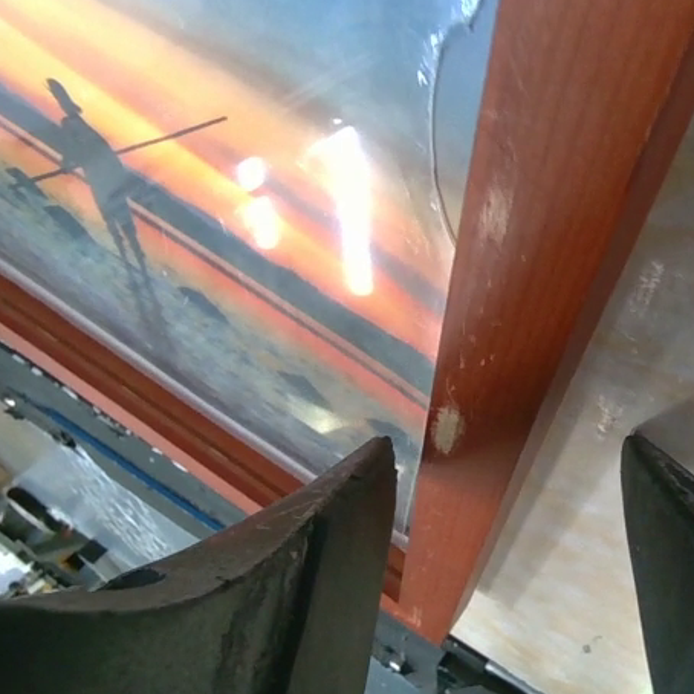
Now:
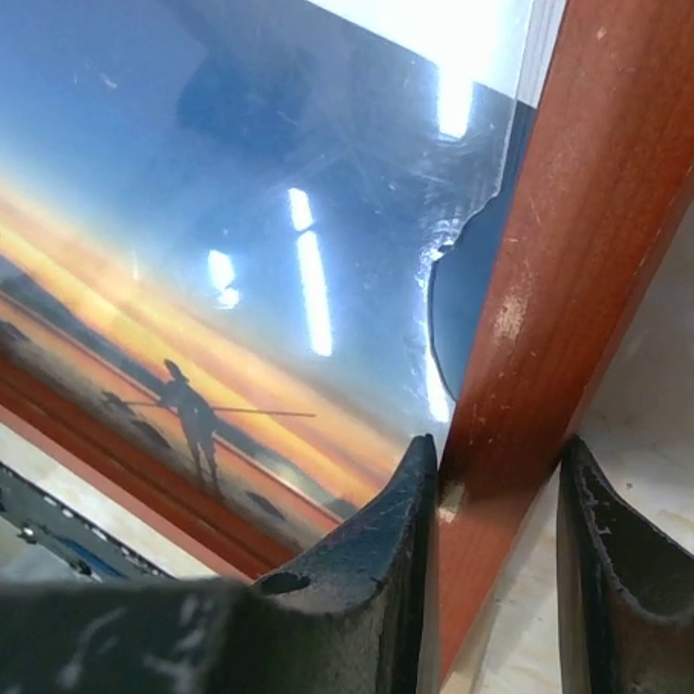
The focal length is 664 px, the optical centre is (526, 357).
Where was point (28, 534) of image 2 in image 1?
[11, 406]
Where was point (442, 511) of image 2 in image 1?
on the gripper
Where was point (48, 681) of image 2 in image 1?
on the gripper
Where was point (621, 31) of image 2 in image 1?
out of view
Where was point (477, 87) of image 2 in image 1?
out of view
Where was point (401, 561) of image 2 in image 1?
on the gripper
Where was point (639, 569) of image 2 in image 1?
on the gripper
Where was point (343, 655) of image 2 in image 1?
on the gripper
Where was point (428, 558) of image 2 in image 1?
on the gripper
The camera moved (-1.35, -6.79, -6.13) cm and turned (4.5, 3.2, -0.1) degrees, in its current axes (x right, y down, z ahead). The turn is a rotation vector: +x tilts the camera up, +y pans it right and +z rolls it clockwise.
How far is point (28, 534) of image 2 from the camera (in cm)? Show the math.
Match in image 1: (11, 406)
Lens distortion: too large to triangulate
Estimated depth ~ 53.2 cm
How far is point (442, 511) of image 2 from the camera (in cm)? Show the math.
Match in image 1: it moves with the camera, so can't triangulate
Estimated depth ~ 9.8 cm
